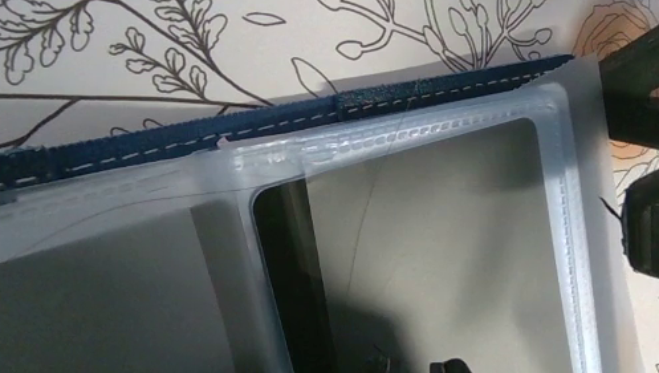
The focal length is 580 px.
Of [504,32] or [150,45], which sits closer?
[150,45]

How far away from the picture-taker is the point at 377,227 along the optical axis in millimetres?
94

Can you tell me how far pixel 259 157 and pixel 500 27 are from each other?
2.34 inches

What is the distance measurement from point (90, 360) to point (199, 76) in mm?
42

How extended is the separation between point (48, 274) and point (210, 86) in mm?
33

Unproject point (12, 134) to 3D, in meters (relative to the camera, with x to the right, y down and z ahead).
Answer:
(-0.040, -0.007, 0.079)

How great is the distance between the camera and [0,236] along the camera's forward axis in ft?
0.251

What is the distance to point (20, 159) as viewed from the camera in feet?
0.260

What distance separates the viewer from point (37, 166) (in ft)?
0.262

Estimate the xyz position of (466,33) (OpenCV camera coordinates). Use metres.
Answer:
(0.027, -0.030, 0.110)

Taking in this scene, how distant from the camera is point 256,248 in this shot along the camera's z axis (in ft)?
0.287

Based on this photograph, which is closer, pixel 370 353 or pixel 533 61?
pixel 370 353

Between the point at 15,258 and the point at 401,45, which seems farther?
the point at 401,45

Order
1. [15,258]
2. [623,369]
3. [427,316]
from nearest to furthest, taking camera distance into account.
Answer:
[15,258]
[427,316]
[623,369]

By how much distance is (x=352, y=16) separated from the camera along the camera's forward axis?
0.324ft

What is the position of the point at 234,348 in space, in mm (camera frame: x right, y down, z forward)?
(-14, 24, 88)

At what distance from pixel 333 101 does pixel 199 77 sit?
0.073 feet

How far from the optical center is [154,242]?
0.082 meters

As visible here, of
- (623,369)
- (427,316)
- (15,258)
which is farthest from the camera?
(623,369)

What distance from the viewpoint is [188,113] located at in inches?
3.47

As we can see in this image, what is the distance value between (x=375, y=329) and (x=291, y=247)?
0.069 ft

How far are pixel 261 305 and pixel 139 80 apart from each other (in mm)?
37

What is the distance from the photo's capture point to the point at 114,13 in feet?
0.273
